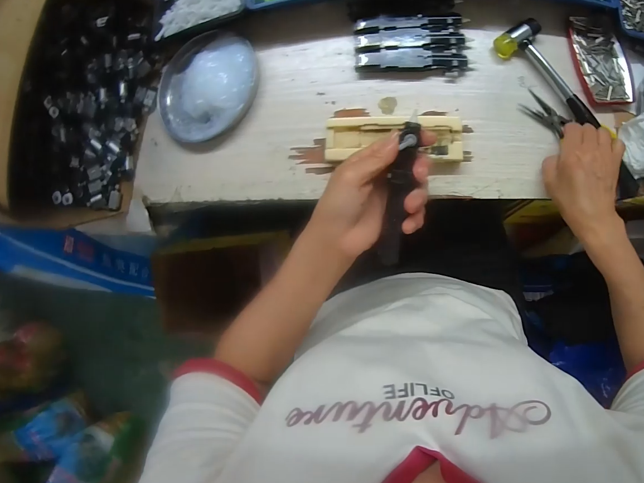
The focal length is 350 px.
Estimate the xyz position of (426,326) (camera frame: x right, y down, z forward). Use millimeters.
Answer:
(90, 76, 288)

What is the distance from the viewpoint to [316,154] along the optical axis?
0.366m

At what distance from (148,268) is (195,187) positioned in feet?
1.715

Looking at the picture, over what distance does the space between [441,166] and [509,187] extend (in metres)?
0.079

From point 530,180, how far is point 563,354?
0.580m

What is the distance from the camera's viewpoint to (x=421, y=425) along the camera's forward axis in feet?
0.643

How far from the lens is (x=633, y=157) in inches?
10.18

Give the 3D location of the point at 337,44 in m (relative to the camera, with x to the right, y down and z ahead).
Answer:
(0.010, -0.224, 0.347)

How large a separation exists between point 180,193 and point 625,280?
0.505 meters

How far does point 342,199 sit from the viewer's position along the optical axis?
0.869 ft

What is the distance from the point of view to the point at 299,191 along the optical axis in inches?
14.69

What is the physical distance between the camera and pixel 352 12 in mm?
323

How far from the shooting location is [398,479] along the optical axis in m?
0.166

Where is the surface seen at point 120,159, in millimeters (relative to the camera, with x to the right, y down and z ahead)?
(-285, -105, 410)

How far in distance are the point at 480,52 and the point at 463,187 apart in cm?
15.9

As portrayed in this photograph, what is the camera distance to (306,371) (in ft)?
0.824

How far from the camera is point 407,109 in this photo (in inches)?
13.24
